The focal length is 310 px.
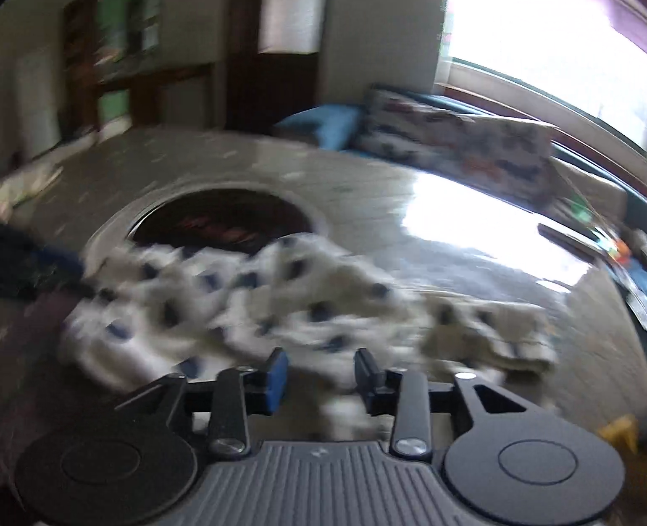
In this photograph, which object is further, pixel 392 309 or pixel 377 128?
pixel 377 128

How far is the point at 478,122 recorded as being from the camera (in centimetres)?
148.6

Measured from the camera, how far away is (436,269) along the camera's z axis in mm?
340

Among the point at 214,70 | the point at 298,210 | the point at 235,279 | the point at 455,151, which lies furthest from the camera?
the point at 214,70

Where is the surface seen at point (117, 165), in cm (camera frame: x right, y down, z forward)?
(-41.9, -20.6, 51.4)

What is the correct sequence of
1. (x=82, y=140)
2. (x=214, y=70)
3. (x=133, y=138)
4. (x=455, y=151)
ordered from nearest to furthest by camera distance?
(x=133, y=138) < (x=455, y=151) < (x=214, y=70) < (x=82, y=140)

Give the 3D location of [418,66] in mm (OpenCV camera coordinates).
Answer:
(604, -1271, 1647)

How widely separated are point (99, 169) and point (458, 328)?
2.224 ft

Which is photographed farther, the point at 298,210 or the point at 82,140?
the point at 82,140

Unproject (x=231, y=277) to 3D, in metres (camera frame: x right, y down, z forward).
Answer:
(-0.080, 0.012, 0.263)

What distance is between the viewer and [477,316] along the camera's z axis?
9.63 inches

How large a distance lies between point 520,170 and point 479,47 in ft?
4.264

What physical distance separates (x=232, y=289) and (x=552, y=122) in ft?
8.905

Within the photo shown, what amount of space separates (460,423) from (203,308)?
21.7cm

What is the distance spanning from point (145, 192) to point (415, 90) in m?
1.869

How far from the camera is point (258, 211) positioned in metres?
0.403

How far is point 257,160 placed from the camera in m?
0.546

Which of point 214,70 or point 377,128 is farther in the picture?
point 214,70

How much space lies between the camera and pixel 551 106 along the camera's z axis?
5.766 ft

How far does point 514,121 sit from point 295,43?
70.64 inches

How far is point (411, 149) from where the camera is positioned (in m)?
1.581

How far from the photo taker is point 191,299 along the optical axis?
237 millimetres

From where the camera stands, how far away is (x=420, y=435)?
0.058 m
